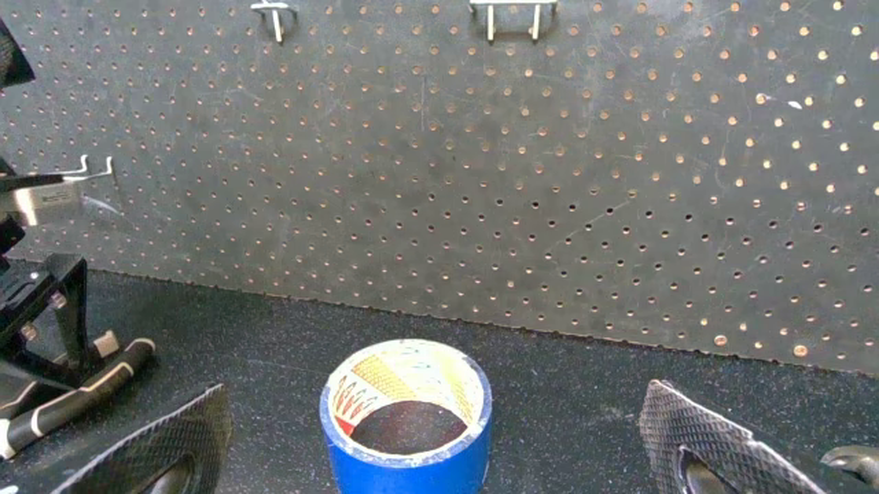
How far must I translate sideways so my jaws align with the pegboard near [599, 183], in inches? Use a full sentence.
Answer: The lateral move that lines the hand up with the pegboard near [599, 183] is 4.3 in to the right.
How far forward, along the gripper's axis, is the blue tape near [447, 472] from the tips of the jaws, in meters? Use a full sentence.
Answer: Along where the gripper points, the separation between its tips and the blue tape near [447, 472] is 0.062 m.
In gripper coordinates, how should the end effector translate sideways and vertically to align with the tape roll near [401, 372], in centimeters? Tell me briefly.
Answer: Go 2.5 cm to the left and 12.3 cm down.
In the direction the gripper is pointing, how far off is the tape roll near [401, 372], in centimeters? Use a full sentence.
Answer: The remaining forward travel before the fingers are even with the tape roll near [401, 372] is 13.5 cm.
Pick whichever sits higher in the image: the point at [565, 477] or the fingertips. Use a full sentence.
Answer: The fingertips are higher in the image.
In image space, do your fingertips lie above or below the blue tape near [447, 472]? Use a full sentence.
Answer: In the picture, the fingertips are above the blue tape near [447, 472].
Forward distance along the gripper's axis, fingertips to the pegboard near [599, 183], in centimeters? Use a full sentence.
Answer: Along the tool axis, the pegboard near [599, 183] sits beyond the tool tip by 22.7 cm.
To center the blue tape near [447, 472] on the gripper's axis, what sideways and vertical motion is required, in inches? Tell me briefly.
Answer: You'd move 0.1 in to the right and 4.6 in down.
